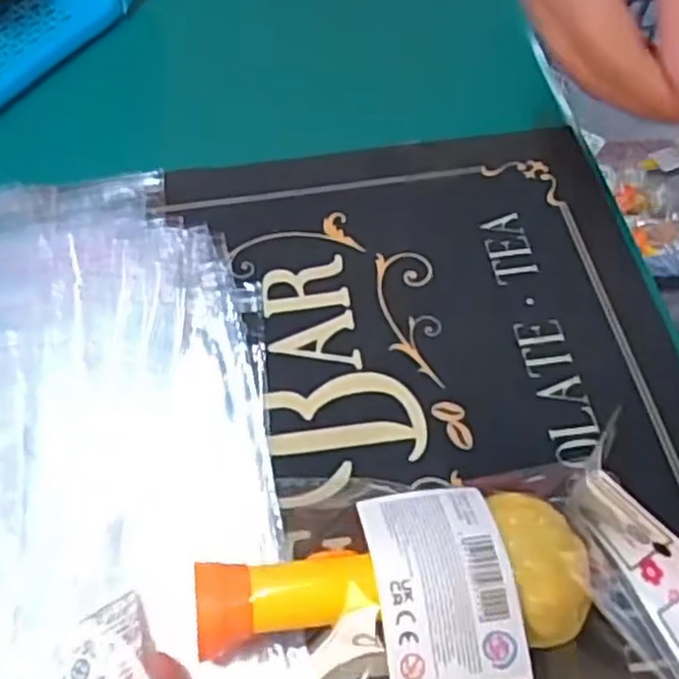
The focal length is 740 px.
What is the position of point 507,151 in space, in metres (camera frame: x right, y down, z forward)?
(0.083, -0.095, 0.364)

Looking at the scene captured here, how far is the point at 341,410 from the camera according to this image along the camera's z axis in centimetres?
30.7

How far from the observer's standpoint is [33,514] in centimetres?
28.2

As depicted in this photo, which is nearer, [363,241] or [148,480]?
[148,480]

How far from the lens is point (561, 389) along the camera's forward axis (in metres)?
0.31

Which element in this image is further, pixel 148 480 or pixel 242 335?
pixel 242 335

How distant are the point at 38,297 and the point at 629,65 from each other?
0.842 ft

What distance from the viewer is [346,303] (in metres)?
0.33

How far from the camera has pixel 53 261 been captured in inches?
12.82

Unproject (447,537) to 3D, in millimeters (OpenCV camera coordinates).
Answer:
(31, 57, 239)

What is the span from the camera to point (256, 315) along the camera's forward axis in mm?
324

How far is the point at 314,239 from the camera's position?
34.2 cm

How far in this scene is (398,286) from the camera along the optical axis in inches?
13.10

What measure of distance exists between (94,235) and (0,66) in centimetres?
14.2

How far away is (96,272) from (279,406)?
102 millimetres

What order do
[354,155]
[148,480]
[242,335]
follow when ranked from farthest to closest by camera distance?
[354,155] > [242,335] > [148,480]

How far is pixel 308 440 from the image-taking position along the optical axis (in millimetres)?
301

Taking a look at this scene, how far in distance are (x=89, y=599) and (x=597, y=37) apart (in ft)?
0.88

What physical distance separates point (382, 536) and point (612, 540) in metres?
0.08

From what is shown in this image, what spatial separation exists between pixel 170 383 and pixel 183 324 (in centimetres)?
2.7

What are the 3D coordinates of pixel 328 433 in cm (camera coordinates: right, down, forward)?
(-0.5, 3.5, 30.2)

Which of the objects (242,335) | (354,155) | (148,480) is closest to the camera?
(148,480)
